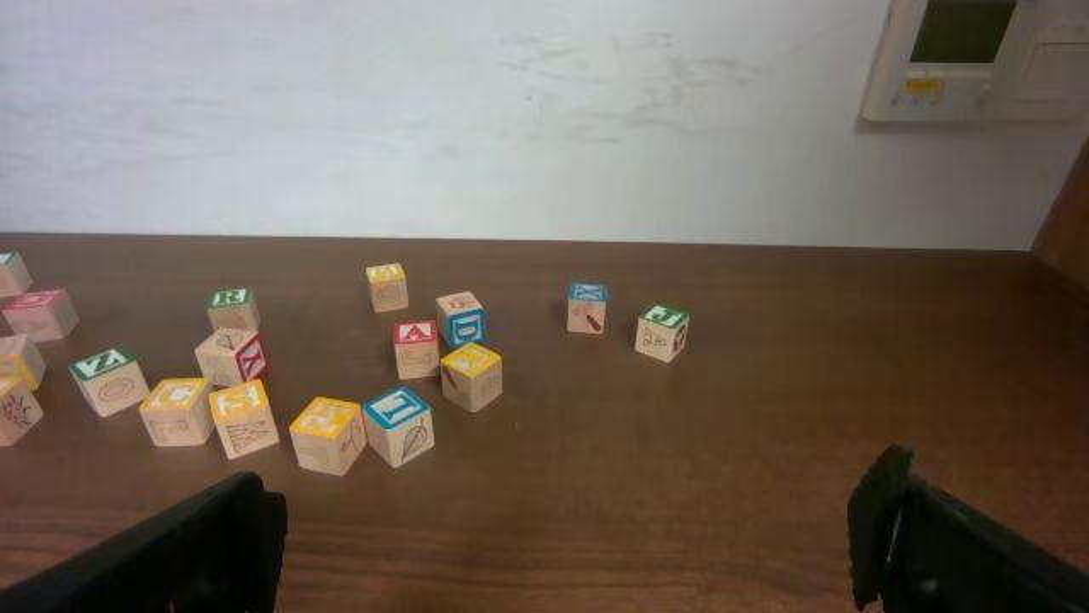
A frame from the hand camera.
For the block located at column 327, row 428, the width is 4.4 cm.
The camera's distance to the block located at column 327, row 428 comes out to 31.4 cm.
